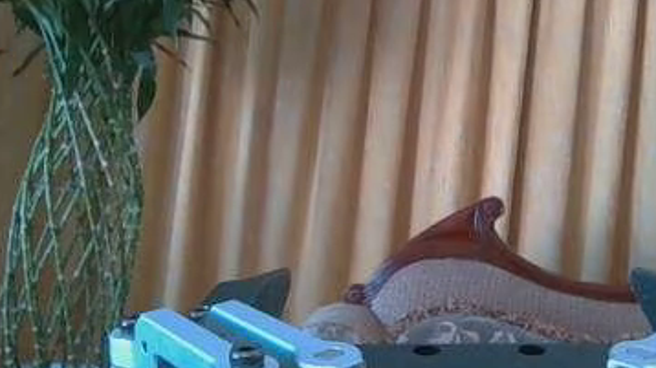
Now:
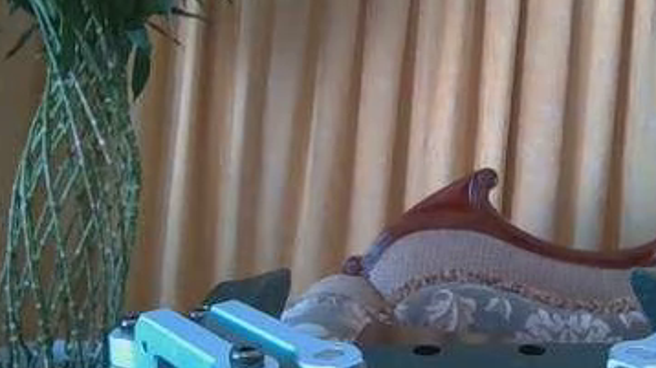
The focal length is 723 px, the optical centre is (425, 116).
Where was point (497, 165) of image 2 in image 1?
[504, 194]
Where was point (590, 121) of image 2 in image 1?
[599, 150]
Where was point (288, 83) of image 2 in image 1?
[295, 106]
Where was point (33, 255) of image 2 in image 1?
[32, 277]
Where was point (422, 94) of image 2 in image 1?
[429, 119]
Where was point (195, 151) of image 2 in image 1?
[199, 172]
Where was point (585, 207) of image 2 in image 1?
[593, 239]
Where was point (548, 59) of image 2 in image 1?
[557, 86]
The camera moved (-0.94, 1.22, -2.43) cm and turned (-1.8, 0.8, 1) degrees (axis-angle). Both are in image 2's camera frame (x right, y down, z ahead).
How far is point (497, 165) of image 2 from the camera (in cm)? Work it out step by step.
Same point in image 1: (504, 194)
Lens distortion: small
Corrected for the turn = (504, 194) rotated by (1.8, -0.8, -1) degrees = (495, 170)
Disparity in y = 170 - 165 = 5 px, too small to triangulate
Depth ~ 234.9 cm
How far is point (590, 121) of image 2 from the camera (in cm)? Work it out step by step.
Same point in image 1: (599, 150)
Lens distortion: small
Corrected for the turn = (599, 150) rotated by (1.8, -0.8, -1) degrees = (589, 124)
Disparity in y = 124 - 121 = 3 px, too small to triangulate
Depth ~ 236.7 cm
